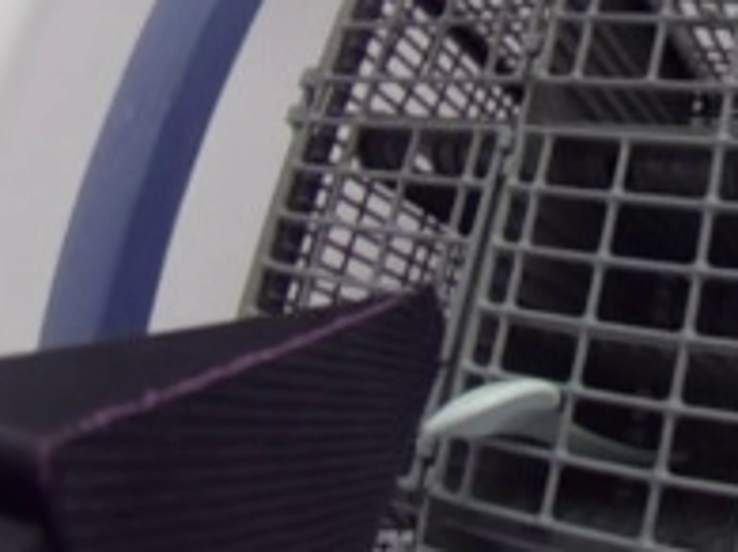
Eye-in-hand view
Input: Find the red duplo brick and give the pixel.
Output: I don't see the red duplo brick anywhere in the frame.
Input: Please report the distance between the lens and the spot at (x=39, y=47).
Output: about 64.7 cm
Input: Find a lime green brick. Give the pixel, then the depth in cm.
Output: I can't answer that: there isn't a lime green brick in the photo.
Input: What is the direct line distance between the pale utensil handle seen at (x=490, y=406) and the spot at (x=520, y=531)?
Output: about 3.2 cm
Input: how far away is the spot at (x=259, y=85) from the camera in this shot
Output: about 45.6 cm
